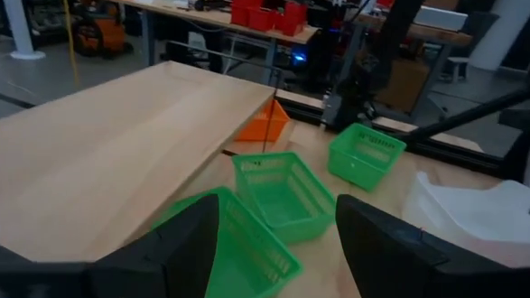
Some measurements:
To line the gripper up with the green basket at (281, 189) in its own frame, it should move 0.032 meters to the right and 0.164 meters down.
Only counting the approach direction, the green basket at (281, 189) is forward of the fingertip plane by 0.356 meters.
